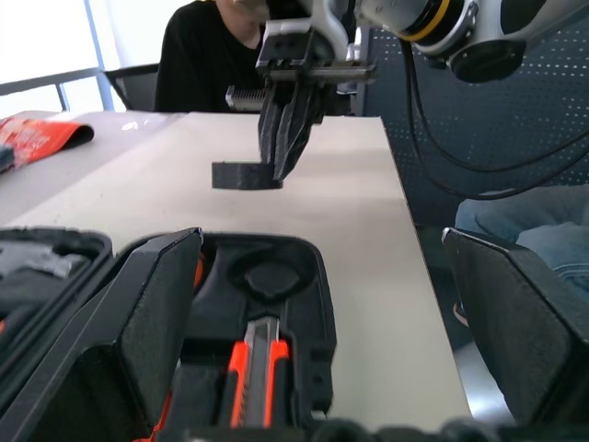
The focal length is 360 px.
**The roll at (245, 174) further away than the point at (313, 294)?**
yes

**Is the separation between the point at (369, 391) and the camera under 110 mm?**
no

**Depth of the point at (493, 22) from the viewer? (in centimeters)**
Depth: 29.3 cm.

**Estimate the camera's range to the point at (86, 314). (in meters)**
Approximately 0.066 m.

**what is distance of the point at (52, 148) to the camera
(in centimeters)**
54.5 cm or so.

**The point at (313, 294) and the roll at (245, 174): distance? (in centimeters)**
Roughly 9.8 cm.

